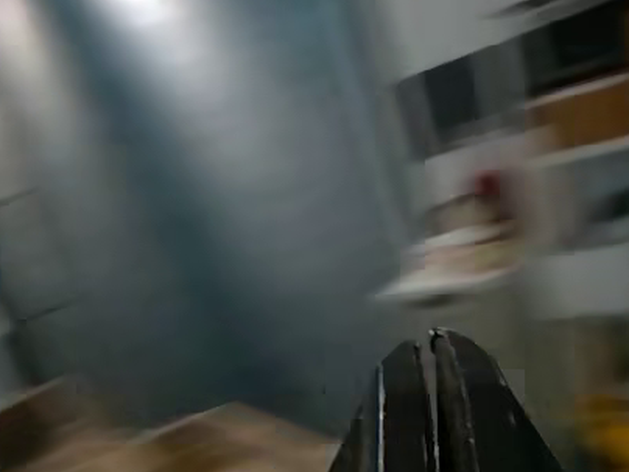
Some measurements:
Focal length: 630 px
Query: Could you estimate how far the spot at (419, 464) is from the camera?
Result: around 7.1 cm
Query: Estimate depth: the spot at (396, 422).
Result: around 7.8 cm
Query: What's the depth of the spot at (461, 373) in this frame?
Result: around 8.7 cm
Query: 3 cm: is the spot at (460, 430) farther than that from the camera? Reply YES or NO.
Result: YES
